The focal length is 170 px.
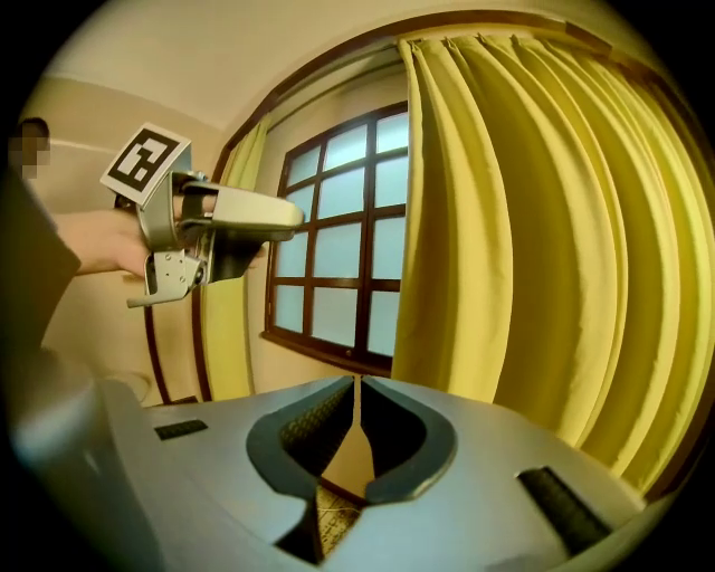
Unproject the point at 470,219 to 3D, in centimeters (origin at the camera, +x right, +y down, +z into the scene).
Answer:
(20.7, -12.8, 27.1)

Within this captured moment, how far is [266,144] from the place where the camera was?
104.5 cm

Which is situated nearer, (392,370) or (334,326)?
(392,370)

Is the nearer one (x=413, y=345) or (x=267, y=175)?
(x=413, y=345)

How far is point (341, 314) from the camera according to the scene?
649 mm

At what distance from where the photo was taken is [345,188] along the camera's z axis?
661 millimetres

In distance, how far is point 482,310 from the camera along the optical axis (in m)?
0.272

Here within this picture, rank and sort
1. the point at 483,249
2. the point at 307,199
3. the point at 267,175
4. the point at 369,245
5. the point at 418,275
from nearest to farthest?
the point at 483,249 < the point at 418,275 < the point at 369,245 < the point at 307,199 < the point at 267,175

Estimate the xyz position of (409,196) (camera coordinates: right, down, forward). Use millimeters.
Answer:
(112, -210, 351)

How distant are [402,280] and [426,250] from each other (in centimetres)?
8.3

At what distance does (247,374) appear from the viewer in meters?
0.833

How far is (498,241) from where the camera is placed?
0.274 meters

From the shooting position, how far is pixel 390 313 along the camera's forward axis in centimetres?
55.6

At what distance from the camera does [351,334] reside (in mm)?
623

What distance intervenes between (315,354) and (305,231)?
56.2 centimetres

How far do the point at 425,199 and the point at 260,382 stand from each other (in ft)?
4.080

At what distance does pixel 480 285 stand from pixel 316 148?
3.388 feet

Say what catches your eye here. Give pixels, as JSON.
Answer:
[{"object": "thin slit", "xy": [358, 385]}]
